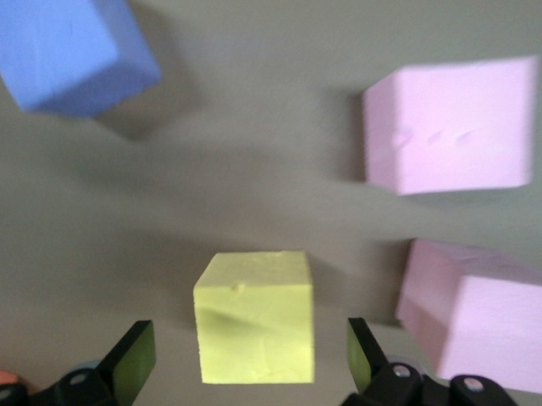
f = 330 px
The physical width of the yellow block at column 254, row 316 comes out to 6.3 centimeters.
